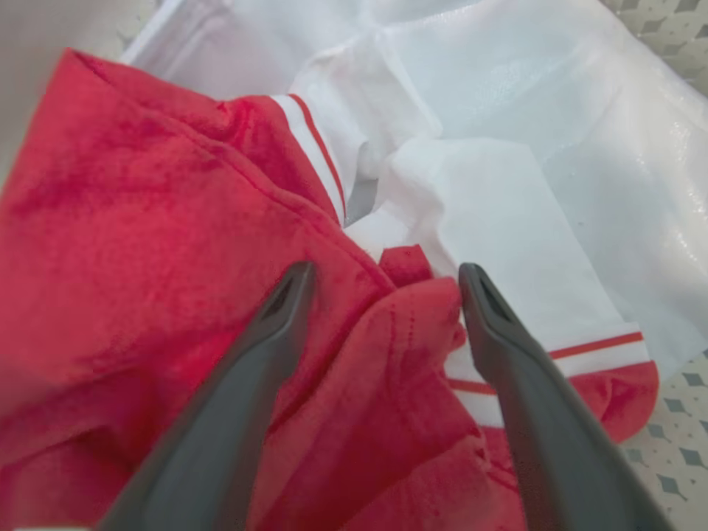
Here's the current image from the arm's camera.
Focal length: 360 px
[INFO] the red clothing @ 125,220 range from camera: 8 centimeters
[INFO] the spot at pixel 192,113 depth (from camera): 9 centimeters
